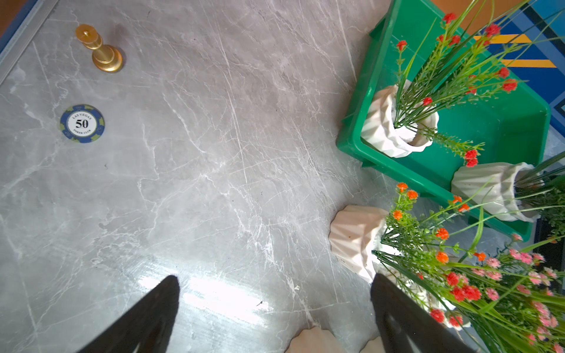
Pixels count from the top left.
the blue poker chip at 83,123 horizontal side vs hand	Left
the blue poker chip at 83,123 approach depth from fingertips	159mm
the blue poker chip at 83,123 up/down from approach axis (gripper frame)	Up by 36mm
